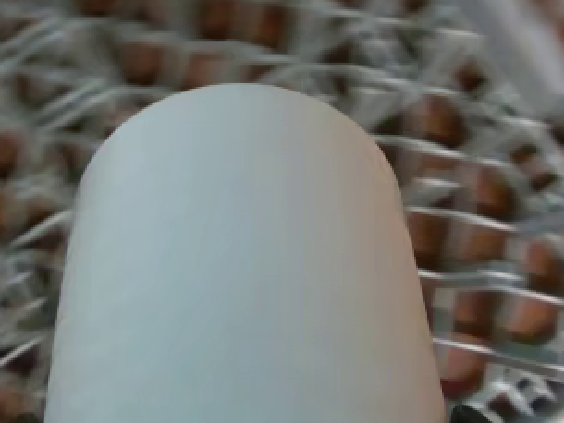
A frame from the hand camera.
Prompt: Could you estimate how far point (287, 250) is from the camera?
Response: 8.6cm.

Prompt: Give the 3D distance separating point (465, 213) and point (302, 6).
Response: 16.0cm.

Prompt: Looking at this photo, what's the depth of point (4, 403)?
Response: 34.3cm.

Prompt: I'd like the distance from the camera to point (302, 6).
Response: 37.8cm.

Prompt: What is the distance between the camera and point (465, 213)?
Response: 37.1cm.

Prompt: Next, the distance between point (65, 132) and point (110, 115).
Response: 2.9cm.

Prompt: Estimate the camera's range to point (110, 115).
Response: 36.4cm.

